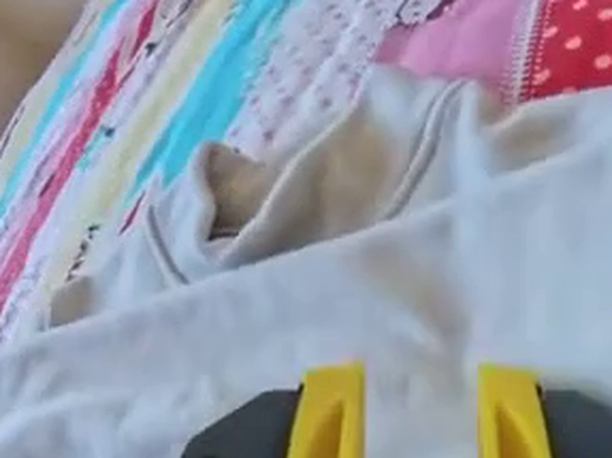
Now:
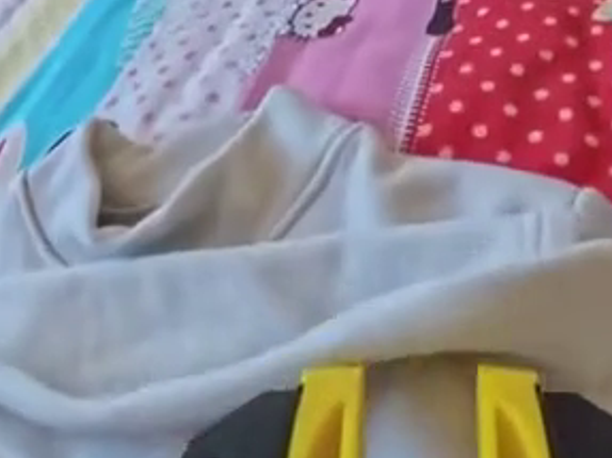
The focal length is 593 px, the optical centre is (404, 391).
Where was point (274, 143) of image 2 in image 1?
[376, 124]
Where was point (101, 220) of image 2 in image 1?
[212, 235]
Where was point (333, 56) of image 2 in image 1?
[443, 32]
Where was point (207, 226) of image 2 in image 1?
[316, 220]
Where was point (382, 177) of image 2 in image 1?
[489, 129]
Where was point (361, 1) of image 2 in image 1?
out of view
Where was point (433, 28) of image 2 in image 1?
out of view
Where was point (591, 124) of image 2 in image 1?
out of view
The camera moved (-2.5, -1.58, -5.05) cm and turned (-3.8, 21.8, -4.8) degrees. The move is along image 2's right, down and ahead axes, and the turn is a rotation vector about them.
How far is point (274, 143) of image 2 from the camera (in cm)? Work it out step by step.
In image 1: (376, 124)
Lens distortion: too large to triangulate
Depth ≈ 25.0 cm
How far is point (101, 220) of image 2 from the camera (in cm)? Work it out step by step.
In image 1: (212, 235)
Lens distortion: too large to triangulate
Depth ≈ 25.9 cm
